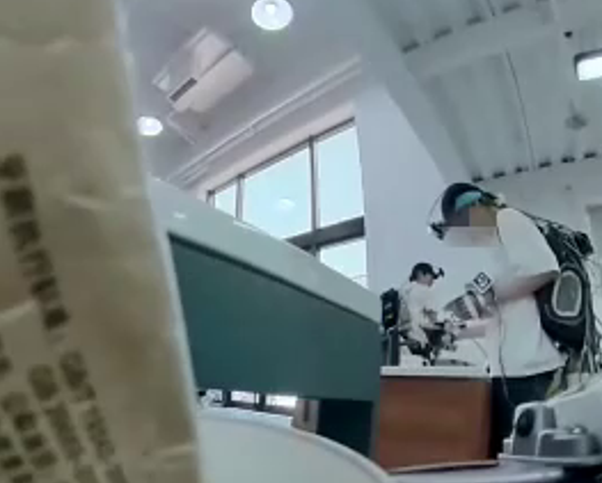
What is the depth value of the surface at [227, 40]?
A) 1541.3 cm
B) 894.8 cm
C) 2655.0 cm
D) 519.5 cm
D
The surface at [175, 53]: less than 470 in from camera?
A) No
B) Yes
B
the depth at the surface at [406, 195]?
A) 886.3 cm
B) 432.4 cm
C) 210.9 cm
B
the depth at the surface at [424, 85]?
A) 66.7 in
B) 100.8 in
B
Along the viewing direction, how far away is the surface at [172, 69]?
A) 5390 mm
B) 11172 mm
A
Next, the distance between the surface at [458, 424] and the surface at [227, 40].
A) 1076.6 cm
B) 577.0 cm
B
